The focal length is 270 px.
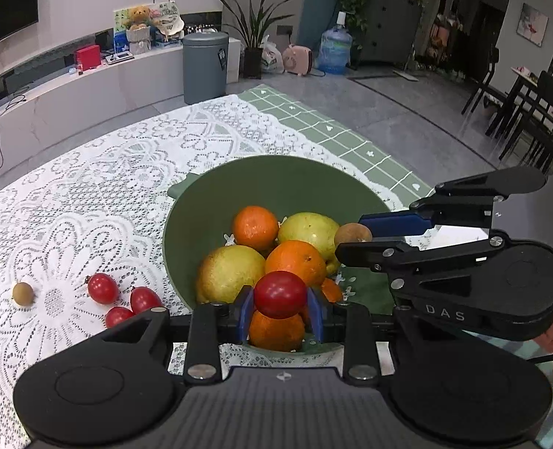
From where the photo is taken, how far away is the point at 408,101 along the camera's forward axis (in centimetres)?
194.4

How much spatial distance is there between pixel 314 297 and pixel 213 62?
143.7 centimetres

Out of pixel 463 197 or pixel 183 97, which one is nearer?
pixel 463 197

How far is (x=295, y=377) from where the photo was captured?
0.06 metres

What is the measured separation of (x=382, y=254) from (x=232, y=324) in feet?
0.32

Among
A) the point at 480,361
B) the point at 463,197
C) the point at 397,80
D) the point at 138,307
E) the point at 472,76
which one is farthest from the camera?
the point at 472,76

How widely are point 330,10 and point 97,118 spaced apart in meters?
2.14

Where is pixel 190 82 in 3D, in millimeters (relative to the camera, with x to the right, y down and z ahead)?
(-476, -775, 1303)

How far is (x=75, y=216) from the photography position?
29.1cm

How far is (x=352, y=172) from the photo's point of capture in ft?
1.34

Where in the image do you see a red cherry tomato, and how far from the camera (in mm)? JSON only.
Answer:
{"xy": [280, 294], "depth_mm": 143}

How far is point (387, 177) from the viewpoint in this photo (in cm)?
41.6

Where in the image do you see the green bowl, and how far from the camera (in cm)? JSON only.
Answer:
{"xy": [282, 176], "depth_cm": 28.3}

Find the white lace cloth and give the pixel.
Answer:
(80, 188)

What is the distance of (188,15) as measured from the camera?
1.33 meters

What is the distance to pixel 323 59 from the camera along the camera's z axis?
2015 mm

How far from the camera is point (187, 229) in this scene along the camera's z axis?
0.23 m

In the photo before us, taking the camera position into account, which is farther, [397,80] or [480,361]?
[397,80]

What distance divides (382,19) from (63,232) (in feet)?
9.77

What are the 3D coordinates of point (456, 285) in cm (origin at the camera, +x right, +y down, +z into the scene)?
(8.1, 2.7, 10.2)
